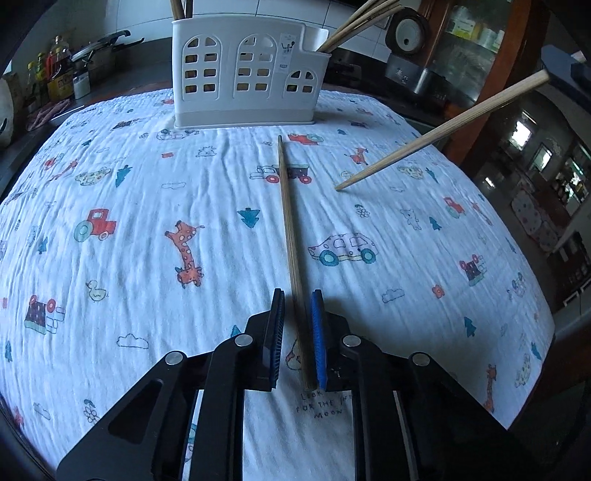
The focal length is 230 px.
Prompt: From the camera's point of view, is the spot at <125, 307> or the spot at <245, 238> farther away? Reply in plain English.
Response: I think the spot at <245, 238>.

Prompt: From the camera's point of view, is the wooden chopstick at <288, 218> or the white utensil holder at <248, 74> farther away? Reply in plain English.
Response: I think the white utensil holder.

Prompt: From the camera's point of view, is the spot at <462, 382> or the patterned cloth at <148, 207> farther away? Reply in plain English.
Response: I think the patterned cloth at <148, 207>.

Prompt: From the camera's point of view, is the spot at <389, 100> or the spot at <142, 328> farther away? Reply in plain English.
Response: I think the spot at <389, 100>.

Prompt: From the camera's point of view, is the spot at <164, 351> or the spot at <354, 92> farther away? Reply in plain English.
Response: I think the spot at <354, 92>.

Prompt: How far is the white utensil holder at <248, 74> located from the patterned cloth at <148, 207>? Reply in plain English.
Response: Around 18.4 cm.

